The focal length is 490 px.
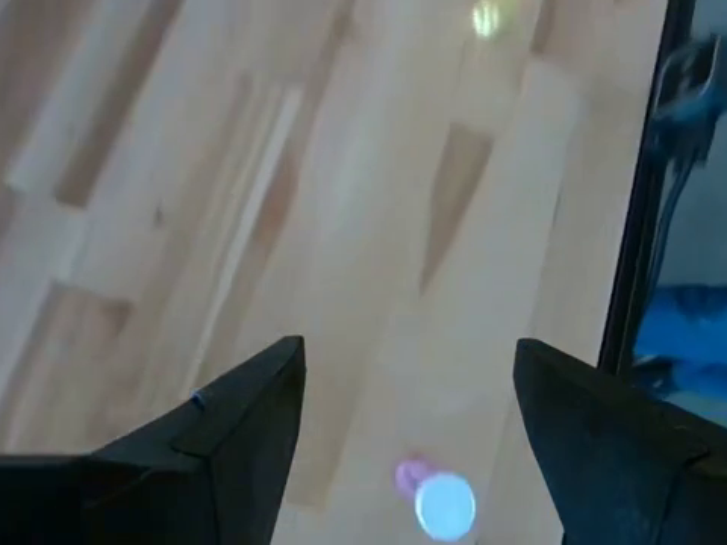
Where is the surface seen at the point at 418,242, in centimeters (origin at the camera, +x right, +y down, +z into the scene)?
(3.4, -1.8, 30.4)

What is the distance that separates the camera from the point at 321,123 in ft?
1.002

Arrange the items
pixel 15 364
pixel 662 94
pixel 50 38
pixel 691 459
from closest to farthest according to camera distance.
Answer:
pixel 691 459, pixel 15 364, pixel 50 38, pixel 662 94

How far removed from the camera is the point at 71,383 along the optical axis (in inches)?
10.17

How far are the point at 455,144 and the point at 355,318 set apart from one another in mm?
131

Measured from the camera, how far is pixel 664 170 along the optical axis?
0.332 m

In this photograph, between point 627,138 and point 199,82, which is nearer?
point 199,82

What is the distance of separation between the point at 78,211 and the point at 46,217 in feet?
0.053

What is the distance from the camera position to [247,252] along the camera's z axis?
285mm

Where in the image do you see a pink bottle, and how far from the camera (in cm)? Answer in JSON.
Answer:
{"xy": [435, 500], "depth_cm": 21.6}

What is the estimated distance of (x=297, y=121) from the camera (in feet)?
0.994

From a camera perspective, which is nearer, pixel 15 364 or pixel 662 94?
pixel 15 364

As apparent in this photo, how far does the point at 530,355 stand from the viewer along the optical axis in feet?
0.319

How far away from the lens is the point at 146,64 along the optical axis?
29.2 centimetres

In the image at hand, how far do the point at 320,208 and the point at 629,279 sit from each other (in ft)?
0.691

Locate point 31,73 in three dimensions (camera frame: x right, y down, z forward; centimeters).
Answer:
(-18.8, -11.3, 28.0)

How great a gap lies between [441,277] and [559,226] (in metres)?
0.091

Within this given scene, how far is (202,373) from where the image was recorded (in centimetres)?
27.0
